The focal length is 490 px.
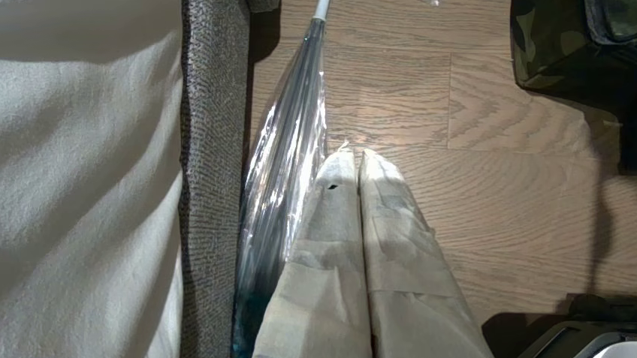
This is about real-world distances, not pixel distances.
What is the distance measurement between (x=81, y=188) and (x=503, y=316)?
22.68 inches

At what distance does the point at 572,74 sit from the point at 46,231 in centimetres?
57.5

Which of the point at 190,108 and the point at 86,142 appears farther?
the point at 190,108

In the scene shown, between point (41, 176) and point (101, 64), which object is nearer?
point (41, 176)

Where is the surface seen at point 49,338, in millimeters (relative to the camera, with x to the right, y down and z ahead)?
(-99, 59, 174)

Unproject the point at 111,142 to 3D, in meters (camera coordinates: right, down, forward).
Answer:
(-0.090, -0.016, 0.208)

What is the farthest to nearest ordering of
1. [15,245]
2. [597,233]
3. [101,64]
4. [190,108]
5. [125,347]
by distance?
[597,233]
[190,108]
[125,347]
[101,64]
[15,245]

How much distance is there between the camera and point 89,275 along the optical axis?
0.203 metres

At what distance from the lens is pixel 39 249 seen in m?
0.166

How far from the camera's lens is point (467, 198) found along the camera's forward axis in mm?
641

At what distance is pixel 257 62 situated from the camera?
664 millimetres

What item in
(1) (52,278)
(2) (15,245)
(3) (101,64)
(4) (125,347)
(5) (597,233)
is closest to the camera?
(2) (15,245)

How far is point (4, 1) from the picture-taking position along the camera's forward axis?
0.465 feet

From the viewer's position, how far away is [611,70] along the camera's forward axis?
0.537 metres

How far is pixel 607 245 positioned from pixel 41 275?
2.186 feet

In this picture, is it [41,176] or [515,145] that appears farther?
[515,145]

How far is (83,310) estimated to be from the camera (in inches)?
7.72

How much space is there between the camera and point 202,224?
355 millimetres

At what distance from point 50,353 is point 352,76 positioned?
54.4 cm

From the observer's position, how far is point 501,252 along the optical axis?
63.4 centimetres

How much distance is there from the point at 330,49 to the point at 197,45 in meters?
0.346

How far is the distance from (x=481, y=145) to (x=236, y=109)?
1.122 ft

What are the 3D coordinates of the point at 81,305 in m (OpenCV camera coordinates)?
(-0.098, 0.052, 0.195)
